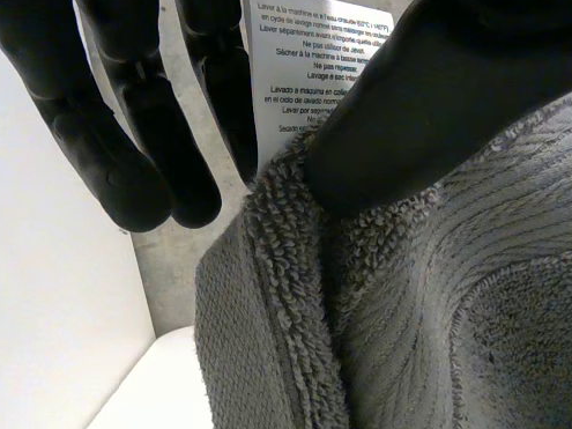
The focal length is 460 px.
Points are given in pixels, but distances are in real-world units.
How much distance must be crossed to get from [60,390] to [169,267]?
0.961 feet

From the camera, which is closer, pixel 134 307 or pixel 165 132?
pixel 165 132

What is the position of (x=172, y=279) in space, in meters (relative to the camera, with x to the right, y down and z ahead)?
(-0.177, 0.101, 0.697)

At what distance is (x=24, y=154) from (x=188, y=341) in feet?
1.070

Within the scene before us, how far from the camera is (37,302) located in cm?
41.4

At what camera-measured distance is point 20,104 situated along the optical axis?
45.5 centimetres

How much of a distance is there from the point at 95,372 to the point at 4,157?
244 millimetres

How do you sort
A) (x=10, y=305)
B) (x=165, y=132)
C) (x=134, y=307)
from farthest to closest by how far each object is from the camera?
(x=134, y=307)
(x=10, y=305)
(x=165, y=132)

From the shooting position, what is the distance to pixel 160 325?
69.8cm

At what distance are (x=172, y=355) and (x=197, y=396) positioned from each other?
0.470 feet

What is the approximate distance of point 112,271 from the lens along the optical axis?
0.590 meters

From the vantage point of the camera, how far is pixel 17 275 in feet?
1.294

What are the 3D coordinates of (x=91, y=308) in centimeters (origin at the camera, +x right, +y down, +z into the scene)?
(-22.5, 10.8, 51.2)

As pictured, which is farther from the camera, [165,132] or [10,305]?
[10,305]

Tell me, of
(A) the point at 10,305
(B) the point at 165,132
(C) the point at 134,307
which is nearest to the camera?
(B) the point at 165,132

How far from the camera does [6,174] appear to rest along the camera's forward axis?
16.10 inches

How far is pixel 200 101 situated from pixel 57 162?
23.5cm

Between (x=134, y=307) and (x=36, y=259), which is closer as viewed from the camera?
(x=36, y=259)

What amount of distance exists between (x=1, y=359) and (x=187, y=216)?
30.9 cm

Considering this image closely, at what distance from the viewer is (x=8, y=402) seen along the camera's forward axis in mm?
347

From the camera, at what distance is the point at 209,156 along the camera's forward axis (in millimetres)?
676

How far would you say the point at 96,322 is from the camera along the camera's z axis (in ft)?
1.696

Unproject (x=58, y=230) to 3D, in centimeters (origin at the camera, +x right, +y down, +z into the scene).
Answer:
(-24.6, 1.7, 47.8)
